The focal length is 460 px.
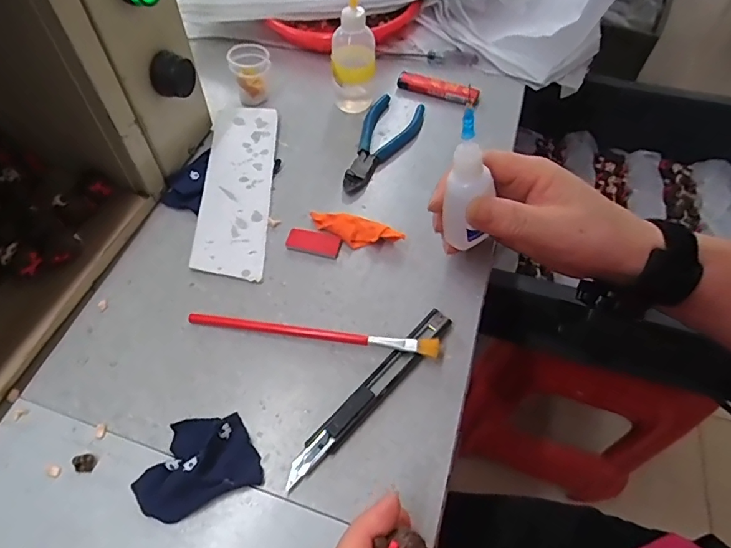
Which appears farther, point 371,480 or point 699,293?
point 699,293

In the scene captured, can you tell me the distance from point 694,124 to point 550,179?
566 mm

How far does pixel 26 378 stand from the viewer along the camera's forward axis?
11.20 inches

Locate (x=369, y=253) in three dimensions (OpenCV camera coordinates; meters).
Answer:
(0.002, -0.015, 0.354)

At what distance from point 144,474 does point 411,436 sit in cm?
15.5

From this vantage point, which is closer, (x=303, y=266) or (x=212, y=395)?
(x=212, y=395)

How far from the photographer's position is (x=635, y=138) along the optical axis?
740 millimetres

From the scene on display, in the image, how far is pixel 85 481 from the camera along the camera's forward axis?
25.3 centimetres

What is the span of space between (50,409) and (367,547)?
21.3 centimetres

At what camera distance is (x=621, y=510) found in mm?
1036

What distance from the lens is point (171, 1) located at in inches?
13.06

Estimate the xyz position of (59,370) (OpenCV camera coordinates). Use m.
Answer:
(-0.199, 0.063, 0.289)

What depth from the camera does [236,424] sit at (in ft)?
0.903

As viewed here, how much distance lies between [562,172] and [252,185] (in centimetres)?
23.5

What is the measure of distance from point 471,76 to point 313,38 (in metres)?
0.171

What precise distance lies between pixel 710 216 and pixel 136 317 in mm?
748

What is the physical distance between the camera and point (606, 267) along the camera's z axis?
0.298 metres

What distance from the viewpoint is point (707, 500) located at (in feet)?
3.184

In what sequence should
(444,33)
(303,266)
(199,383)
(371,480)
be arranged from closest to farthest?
(371,480)
(199,383)
(303,266)
(444,33)

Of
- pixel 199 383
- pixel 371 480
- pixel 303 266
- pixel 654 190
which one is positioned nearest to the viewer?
pixel 371 480

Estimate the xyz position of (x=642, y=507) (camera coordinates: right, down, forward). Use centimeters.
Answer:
(58.5, 49.7, 101.5)

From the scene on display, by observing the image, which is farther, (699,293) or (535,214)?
(699,293)

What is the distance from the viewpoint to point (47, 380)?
285 mm
